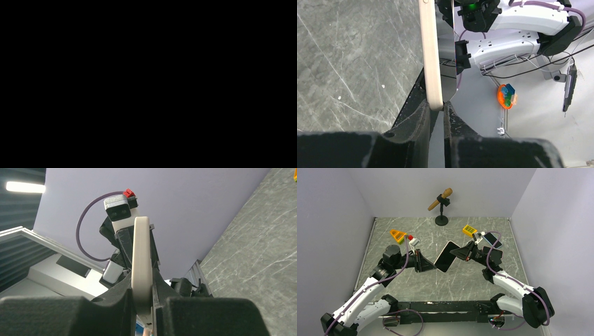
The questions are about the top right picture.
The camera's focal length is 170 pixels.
From the viewpoint of this photo, the phone case at (x=430, y=46) is 13 cm away.
Along the camera's viewing axis, the spot at (x=391, y=134) is 7 cm out.
The z-distance from the camera to the spot at (x=565, y=122) is 138 cm.
Going straight from the spot at (x=348, y=84) to the phone case at (x=430, y=46) covers 32 cm.
